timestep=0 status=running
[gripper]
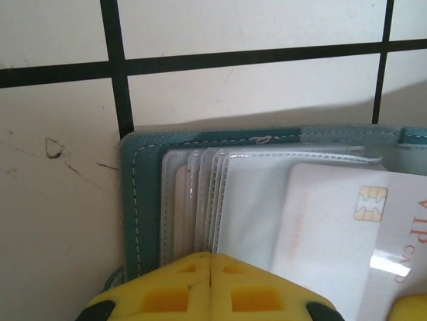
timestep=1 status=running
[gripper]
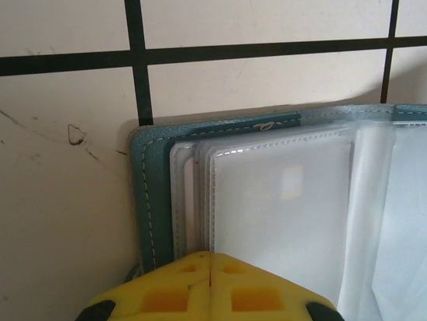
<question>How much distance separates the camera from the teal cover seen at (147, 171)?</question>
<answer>0.084 m</answer>
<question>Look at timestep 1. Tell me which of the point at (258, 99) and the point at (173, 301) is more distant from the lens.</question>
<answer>the point at (258, 99)</answer>
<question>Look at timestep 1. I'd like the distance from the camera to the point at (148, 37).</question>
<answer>0.077 m</answer>
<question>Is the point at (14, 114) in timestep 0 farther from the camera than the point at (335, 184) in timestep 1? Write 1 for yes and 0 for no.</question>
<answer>0</answer>
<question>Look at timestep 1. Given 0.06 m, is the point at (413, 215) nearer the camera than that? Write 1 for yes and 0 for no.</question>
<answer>0</answer>
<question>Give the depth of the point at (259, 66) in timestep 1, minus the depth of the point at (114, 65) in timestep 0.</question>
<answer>0.020 m</answer>
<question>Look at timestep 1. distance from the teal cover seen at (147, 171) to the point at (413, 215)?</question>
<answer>0.100 m</answer>
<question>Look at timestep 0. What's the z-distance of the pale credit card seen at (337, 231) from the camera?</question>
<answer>0.101 m</answer>
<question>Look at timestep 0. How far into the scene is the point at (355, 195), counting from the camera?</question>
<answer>0.099 m</answer>
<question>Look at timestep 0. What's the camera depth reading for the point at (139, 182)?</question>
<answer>0.083 m</answer>
